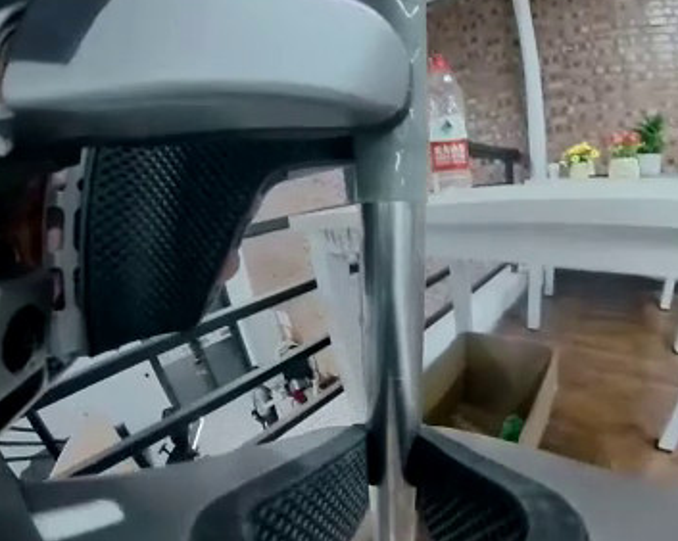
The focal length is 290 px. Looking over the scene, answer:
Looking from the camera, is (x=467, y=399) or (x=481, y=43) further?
(x=481, y=43)

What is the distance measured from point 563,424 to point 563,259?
802 millimetres

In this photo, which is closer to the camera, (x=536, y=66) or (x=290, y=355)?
(x=290, y=355)

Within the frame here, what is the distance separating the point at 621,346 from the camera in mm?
843

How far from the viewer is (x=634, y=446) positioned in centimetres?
46.3

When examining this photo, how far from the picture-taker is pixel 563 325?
112.3 cm

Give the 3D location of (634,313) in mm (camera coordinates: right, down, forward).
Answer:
(1489, 205, 997)

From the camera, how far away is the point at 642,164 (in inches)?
27.47

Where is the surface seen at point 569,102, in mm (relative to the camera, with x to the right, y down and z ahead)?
(1340, -1067, 1284)

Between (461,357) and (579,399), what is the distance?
0.456 metres

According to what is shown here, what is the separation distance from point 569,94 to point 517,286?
4.164 ft

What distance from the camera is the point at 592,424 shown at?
598mm

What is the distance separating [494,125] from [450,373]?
5.810ft

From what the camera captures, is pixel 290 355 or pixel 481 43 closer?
pixel 290 355

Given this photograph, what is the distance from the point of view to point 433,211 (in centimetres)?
29.9

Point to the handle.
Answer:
(392, 187)

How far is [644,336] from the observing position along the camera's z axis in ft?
2.718

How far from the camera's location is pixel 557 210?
0.623 ft
